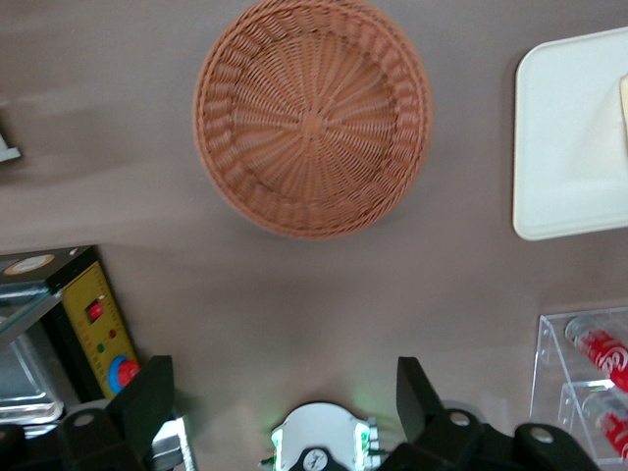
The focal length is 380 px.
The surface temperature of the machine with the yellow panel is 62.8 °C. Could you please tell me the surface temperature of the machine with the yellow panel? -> The surface temperature of the machine with the yellow panel is 62.8 °C.
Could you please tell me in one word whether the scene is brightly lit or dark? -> Bright
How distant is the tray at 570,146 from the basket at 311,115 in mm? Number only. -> 356
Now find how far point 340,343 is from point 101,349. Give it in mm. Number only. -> 378
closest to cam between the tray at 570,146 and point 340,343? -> tray at 570,146
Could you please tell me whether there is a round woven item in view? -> Yes, there is.
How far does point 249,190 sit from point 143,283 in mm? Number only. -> 255
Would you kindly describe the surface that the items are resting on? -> A plain greyish-brown surface
